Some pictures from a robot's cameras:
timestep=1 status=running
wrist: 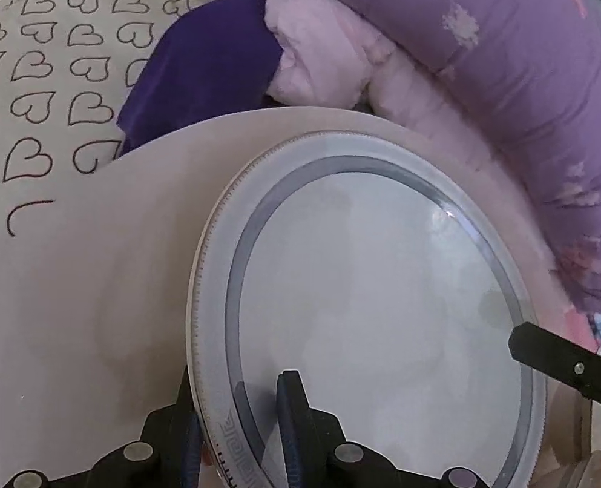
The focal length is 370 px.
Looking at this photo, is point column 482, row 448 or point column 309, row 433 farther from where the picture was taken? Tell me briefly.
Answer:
That's point column 482, row 448.
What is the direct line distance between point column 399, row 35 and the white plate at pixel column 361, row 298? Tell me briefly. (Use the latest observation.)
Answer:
Around 31 centimetres, point to point.
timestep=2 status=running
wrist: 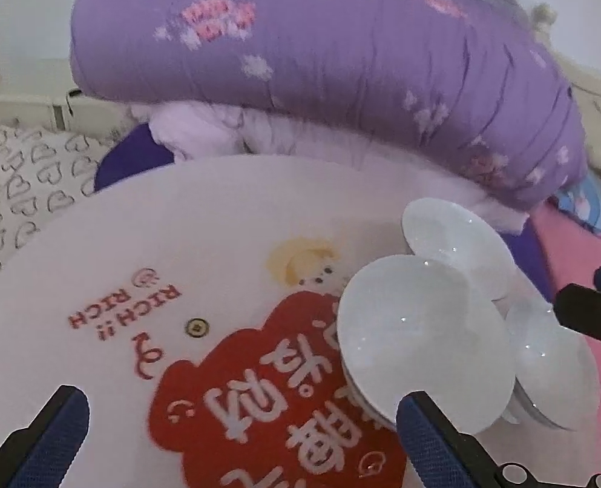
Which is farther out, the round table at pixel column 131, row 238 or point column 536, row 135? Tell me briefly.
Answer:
Farther: point column 536, row 135
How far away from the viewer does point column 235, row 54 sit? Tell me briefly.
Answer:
That's 51 centimetres.
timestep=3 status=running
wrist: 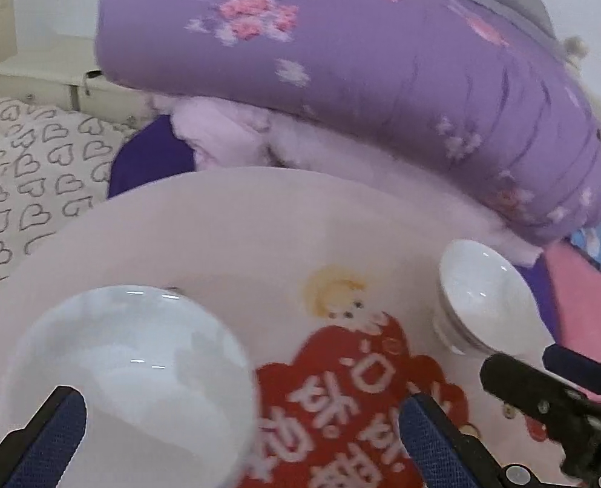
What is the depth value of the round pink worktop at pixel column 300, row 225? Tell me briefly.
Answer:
Close to 36 centimetres.
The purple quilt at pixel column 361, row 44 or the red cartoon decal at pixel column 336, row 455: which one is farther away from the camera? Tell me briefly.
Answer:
Farther: the purple quilt
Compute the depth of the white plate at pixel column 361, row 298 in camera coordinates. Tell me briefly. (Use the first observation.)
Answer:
Somewhere near 16 centimetres.
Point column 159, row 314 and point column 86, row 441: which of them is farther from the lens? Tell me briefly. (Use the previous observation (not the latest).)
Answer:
Looks like point column 159, row 314.
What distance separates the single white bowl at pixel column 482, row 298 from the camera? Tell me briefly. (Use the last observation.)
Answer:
About 33 centimetres from the camera.
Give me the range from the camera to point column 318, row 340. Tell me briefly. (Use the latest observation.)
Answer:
28 centimetres or so.
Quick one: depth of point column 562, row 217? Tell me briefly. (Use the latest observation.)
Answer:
Depth: 54 centimetres.
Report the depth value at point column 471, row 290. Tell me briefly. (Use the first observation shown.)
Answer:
It's roughly 19 centimetres from the lens.
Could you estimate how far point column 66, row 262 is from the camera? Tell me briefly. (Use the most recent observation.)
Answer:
Close to 26 centimetres.
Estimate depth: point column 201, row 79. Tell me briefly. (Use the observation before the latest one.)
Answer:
Close to 55 centimetres.
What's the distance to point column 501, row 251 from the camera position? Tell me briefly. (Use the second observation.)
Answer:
The depth is 31 centimetres.
